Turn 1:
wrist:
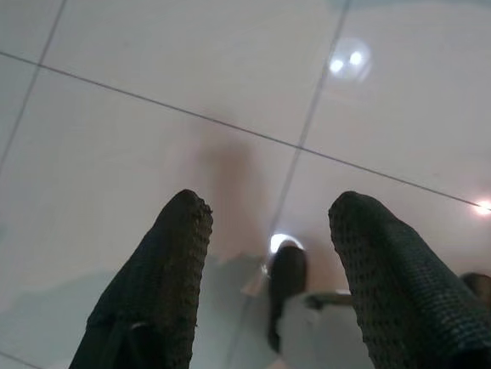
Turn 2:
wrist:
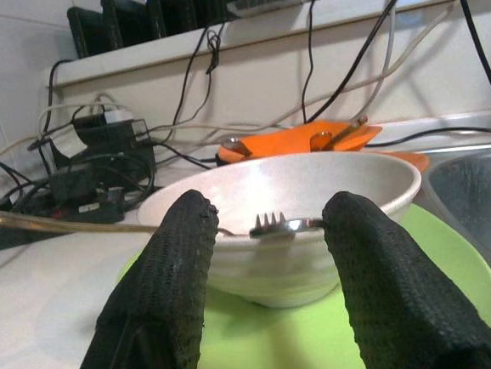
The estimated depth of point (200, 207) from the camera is 3.8 in.
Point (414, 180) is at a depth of 6.4 in.
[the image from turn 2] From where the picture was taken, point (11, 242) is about 15.2 in away.
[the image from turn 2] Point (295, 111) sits 22.5 in from the camera.
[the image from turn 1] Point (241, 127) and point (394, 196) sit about 12.9 in from each other.
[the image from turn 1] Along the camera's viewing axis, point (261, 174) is 26.6 in out.
